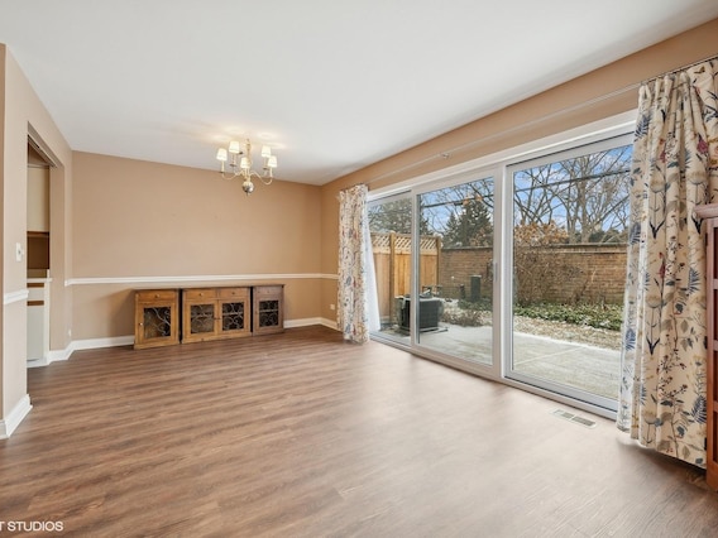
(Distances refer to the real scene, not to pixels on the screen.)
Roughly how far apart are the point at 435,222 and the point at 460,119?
1191 millimetres

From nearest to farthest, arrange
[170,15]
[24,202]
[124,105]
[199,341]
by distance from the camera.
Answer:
[170,15] → [24,202] → [124,105] → [199,341]

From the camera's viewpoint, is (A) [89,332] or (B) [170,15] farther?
(A) [89,332]

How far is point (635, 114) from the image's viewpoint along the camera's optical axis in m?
2.27

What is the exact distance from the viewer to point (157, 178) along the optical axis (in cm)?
500

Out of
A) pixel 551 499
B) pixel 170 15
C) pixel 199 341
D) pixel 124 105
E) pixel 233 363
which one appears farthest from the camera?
pixel 199 341

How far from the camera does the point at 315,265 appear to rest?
6413 mm

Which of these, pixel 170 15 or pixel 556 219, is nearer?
pixel 170 15

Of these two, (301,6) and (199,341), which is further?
(199,341)

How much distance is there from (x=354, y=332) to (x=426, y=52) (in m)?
3.66

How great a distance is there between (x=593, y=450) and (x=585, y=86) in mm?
2568

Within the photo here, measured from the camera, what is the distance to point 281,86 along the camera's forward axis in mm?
2826

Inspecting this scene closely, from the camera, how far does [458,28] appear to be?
2.10 m

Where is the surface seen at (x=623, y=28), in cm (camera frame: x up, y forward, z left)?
(148, 207, -163)

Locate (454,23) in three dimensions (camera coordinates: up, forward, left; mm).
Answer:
(1494, 2058, -582)

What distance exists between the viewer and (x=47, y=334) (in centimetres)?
385

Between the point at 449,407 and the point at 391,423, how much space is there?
22.1 inches

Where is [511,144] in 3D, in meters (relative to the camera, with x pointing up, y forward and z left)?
(1.13, 3.07, -1.39)

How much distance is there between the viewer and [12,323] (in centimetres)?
245

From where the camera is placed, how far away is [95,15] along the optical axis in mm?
2035

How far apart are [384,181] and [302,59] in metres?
2.44

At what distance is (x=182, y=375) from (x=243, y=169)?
2393mm

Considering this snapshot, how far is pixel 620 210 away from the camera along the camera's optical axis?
2.57 m
